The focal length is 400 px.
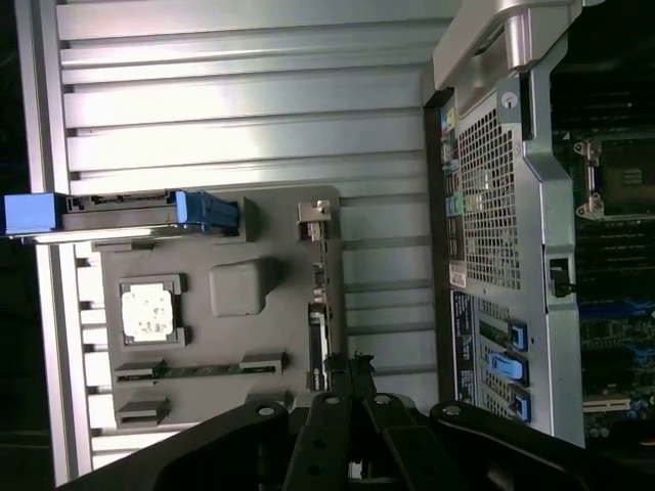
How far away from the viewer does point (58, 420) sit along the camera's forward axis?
1.220ft

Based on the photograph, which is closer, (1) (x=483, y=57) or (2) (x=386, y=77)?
(1) (x=483, y=57)

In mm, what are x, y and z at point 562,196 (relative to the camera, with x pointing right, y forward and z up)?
(119, 202, 27)

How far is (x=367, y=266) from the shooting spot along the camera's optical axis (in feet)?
1.221

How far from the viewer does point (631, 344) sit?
356 millimetres

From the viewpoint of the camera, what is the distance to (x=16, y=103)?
118.2 cm

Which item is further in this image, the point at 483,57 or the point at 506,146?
the point at 483,57

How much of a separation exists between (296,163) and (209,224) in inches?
5.70

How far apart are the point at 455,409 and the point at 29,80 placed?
44.7 centimetres

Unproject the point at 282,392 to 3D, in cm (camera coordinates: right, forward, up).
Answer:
(-4.0, 36.9, -13.0)

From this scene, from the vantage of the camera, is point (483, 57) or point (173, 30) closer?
point (483, 57)

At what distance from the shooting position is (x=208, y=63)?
366 mm

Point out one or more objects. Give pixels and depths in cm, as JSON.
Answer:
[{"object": "holder", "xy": [215, 344], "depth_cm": 36.7}, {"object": "gpu", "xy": [318, 306], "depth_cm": 30.9}]

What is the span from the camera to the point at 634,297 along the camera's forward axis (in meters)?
0.354

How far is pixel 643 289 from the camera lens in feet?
1.162

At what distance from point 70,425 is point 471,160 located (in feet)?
1.392

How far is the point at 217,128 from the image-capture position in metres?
0.368

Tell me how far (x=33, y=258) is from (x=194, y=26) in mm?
1154
